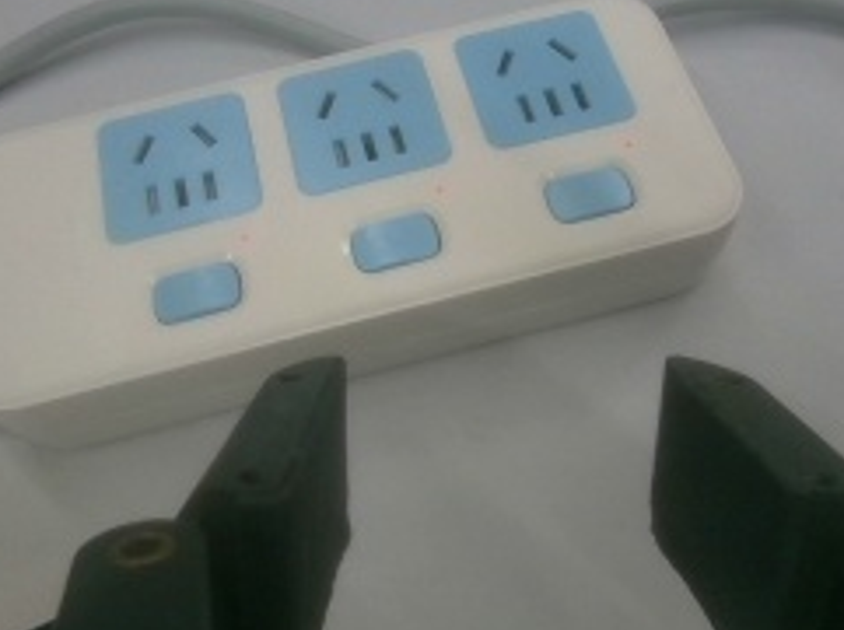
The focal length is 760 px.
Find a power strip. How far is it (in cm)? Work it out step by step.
Position in the image: (407, 197)
Edges: (296, 67), (372, 369)
Span in the image = √((372 − 296)² + (369 − 67)²) = 311 px
Real span ≈ 7.1 cm
Distance from the camera = focal length × real span ÷ span in the image = 760 × 7.1 ÷ 311 = 17.4 cm
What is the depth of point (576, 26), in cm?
17.6
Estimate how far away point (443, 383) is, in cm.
17.5
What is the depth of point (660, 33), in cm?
17.5
